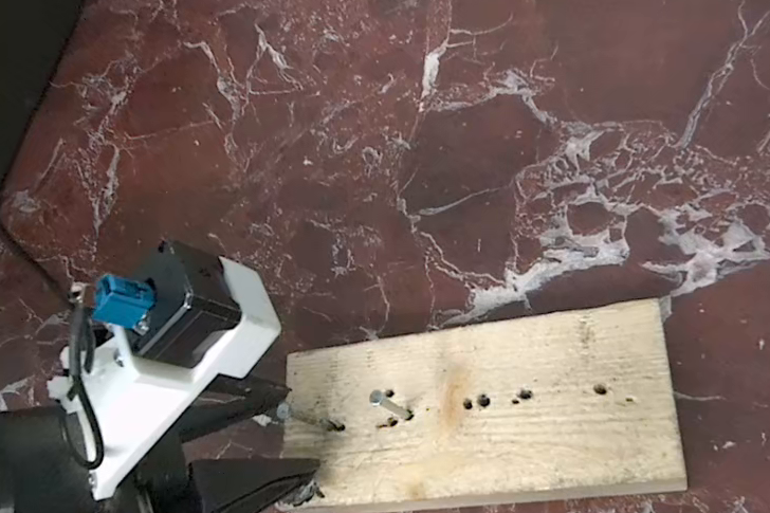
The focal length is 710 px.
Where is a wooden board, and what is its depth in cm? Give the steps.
Location: (578, 426)
Edge pixels: (285, 450), (672, 393)
Apparent size = sqrt((672 - 285)^2 + (450 - 393)^2) = 391 px
True size ≈ 19.9 cm
Distance = focal length * true size / apparent size = 710 * 19.9 / 391 = 36.1 cm
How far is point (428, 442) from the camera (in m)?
0.357
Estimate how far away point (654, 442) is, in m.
0.323
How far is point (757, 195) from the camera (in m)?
0.388
